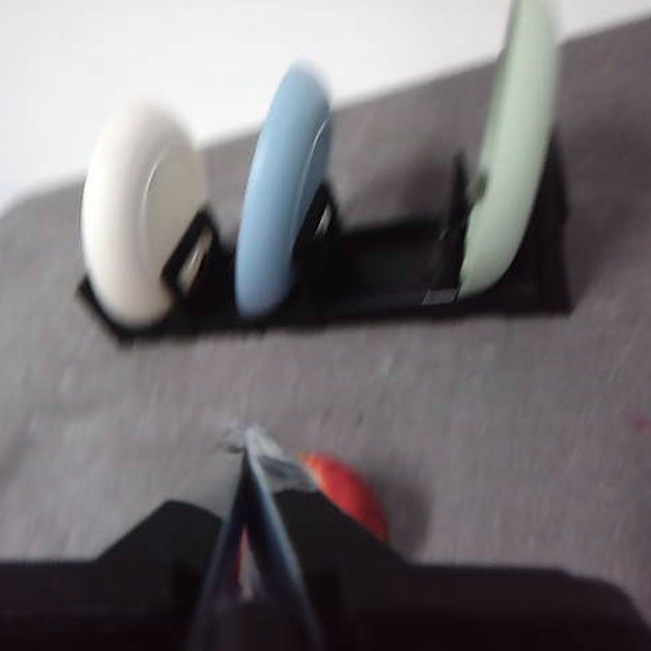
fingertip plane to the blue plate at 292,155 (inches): 11.3
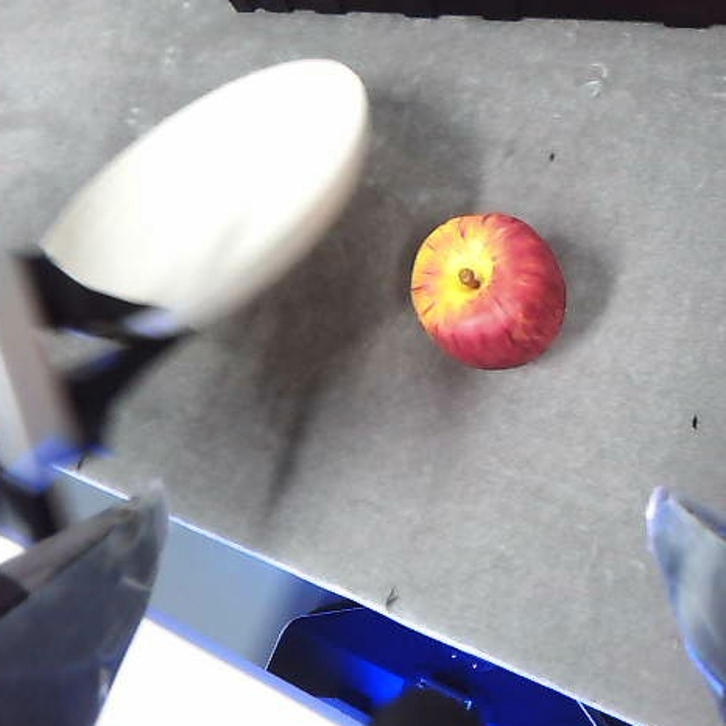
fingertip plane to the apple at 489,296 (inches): 7.0
